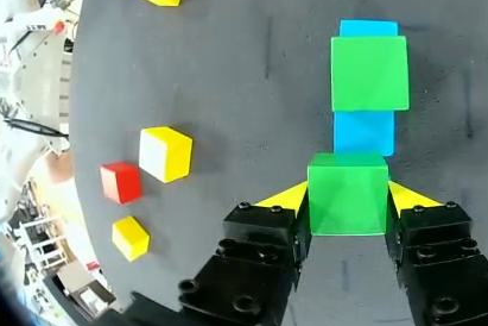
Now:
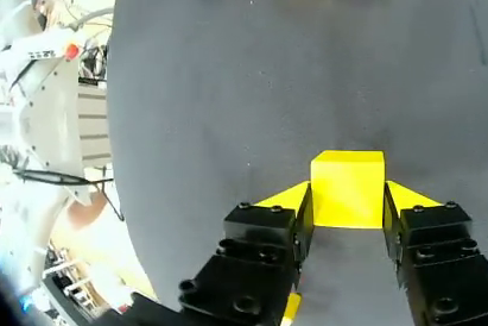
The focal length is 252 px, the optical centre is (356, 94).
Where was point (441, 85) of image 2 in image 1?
[224, 90]
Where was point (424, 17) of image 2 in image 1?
[225, 30]
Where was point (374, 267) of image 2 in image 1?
[185, 227]
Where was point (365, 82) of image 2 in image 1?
[178, 81]
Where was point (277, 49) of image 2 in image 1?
[143, 51]
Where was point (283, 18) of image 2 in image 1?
[150, 29]
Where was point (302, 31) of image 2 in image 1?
[156, 39]
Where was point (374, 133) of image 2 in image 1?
[179, 121]
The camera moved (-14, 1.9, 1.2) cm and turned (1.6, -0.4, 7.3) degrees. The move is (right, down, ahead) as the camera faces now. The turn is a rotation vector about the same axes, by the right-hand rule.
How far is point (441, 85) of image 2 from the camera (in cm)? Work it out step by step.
Same point in image 1: (224, 90)
Lens distortion: too large to triangulate
Depth: about 14.5 cm
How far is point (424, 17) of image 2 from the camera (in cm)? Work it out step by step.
Same point in image 1: (225, 30)
Lens distortion: too large to triangulate
Depth: about 14.8 cm
